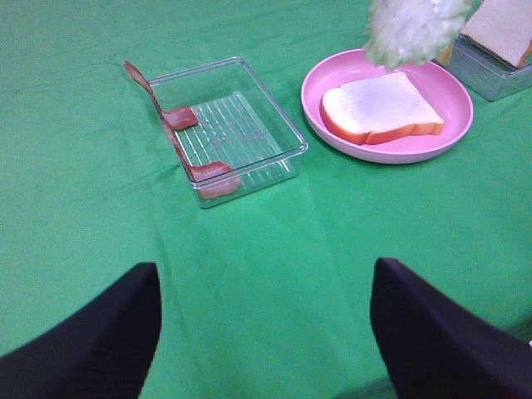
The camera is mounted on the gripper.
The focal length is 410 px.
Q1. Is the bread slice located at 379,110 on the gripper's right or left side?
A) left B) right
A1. B

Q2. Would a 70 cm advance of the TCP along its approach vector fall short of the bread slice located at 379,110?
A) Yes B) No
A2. B

